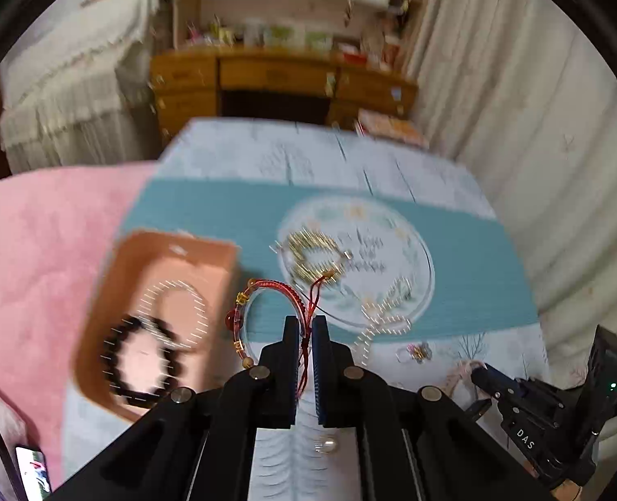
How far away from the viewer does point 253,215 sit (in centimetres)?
31.2

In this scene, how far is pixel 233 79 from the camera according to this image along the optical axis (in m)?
0.85

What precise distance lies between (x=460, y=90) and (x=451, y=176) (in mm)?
509

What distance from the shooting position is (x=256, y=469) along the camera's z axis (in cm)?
14.7

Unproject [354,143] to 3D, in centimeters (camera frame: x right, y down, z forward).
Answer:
(9.4, -21.6, 47.0)

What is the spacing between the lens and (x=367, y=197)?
0.37 m

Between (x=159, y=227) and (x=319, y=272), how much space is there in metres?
0.21

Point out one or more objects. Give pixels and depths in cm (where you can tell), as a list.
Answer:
- red cord bracelet (261,307)
- pink box (220,253): 23.6 cm

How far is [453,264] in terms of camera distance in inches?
12.59

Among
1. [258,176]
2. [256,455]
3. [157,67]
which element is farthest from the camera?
[157,67]

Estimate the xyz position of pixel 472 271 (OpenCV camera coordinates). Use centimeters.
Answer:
(24.7, 2.9, 31.8)

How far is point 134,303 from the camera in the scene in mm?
214

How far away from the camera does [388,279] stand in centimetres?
28.6

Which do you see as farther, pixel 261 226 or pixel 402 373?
pixel 261 226

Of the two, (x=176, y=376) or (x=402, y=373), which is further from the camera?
(x=402, y=373)

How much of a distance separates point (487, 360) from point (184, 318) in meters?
0.36

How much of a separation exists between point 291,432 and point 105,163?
4.988 ft

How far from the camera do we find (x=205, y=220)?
0.30 metres
